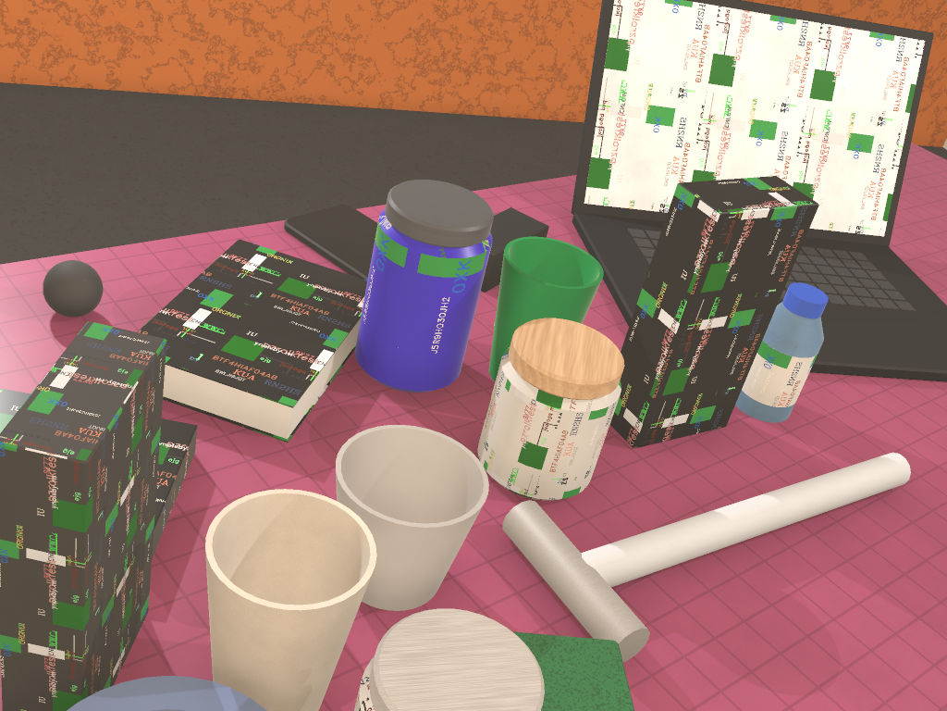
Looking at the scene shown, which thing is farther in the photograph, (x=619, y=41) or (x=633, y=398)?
(x=619, y=41)

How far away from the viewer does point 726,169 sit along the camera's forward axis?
43.44 inches

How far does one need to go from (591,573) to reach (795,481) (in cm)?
23.6

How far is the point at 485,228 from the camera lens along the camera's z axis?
2.404 feet

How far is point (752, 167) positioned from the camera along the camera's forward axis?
1.110 metres

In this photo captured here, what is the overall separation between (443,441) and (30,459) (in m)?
0.265

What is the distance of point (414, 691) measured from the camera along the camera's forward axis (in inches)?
17.75

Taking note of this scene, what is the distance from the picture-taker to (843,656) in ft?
2.155

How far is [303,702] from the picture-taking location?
1.697ft

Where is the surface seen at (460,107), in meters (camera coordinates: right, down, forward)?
(-0.042, -0.779, 3.462)

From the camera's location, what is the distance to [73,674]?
1.542 ft

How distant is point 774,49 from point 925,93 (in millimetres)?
3351

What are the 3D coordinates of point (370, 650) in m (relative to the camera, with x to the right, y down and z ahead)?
(-0.055, 0.157, 0.586)

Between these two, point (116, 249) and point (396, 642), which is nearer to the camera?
point (396, 642)

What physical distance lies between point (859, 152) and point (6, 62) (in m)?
2.502

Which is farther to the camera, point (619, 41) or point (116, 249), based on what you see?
point (619, 41)

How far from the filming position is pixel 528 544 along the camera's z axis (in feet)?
2.148
